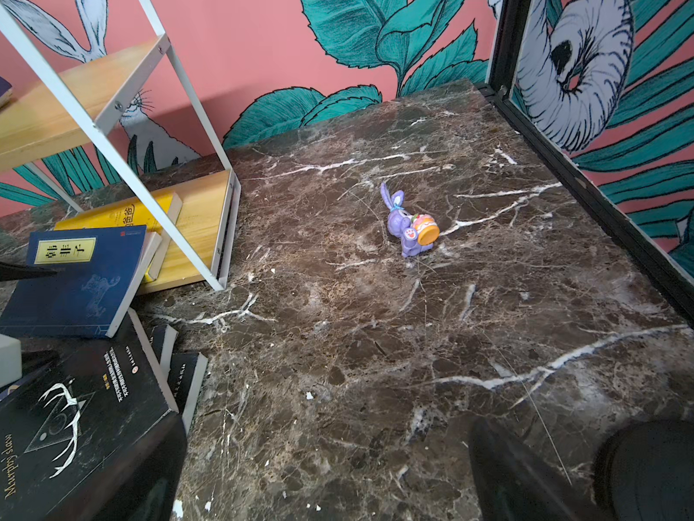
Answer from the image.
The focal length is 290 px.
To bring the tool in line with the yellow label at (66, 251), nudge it left.
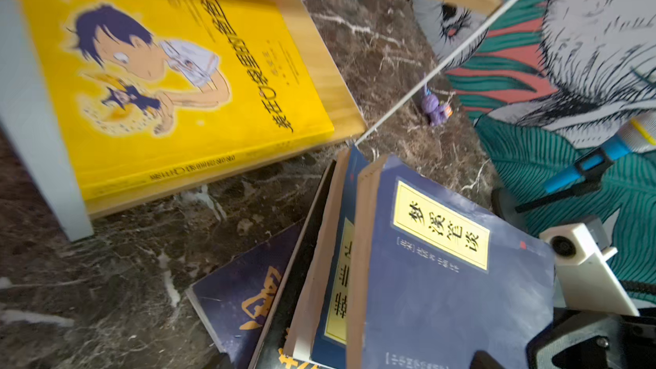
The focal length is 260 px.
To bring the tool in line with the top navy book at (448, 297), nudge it right.
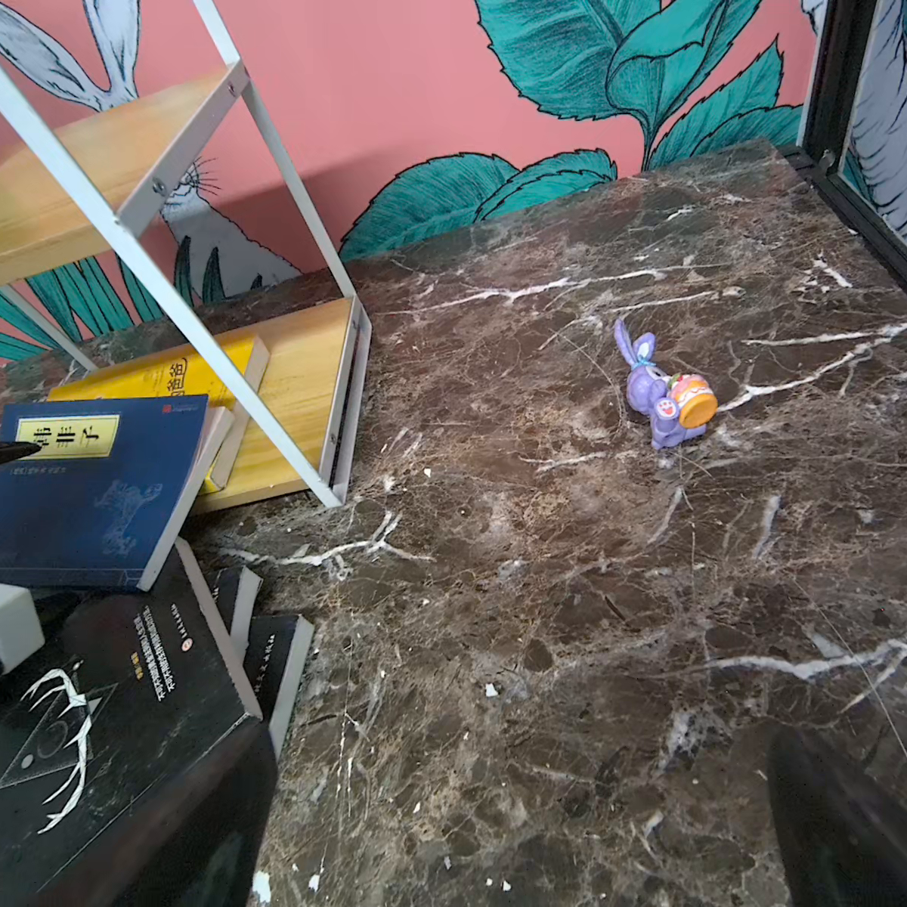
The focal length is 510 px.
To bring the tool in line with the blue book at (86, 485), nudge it left.
